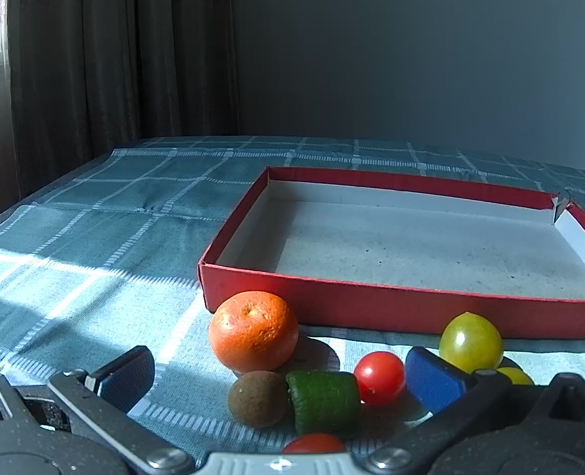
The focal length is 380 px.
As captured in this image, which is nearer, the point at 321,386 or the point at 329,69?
the point at 321,386

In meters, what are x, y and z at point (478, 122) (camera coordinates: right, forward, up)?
(0.575, 1.047, 0.362)

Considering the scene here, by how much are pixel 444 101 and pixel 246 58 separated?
68.7 centimetres

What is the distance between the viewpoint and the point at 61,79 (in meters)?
0.714

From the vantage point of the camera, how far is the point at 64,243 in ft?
0.999

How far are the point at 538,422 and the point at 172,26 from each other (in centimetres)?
112.5

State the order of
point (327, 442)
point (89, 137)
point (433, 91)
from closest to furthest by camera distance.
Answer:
point (327, 442) < point (89, 137) < point (433, 91)

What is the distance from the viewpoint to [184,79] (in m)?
1.107

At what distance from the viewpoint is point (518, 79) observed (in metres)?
0.927

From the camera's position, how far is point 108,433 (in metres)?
0.064

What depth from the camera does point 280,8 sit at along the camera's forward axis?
1128 millimetres

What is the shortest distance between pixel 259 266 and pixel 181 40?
3.460 ft

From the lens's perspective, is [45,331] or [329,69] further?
[329,69]

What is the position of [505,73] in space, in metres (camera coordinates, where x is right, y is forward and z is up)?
(0.638, 0.942, 0.496)

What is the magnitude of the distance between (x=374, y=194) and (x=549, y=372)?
236 millimetres

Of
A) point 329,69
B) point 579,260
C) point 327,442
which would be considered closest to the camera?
point 327,442

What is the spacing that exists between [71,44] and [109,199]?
57.9 cm

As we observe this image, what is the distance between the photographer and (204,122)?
1.196 meters

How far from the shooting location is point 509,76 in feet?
3.081

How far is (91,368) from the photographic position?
17.6cm

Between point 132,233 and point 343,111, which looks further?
point 343,111

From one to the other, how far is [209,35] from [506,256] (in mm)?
1178

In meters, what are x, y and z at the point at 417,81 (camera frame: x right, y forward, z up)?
(0.390, 1.077, 0.487)
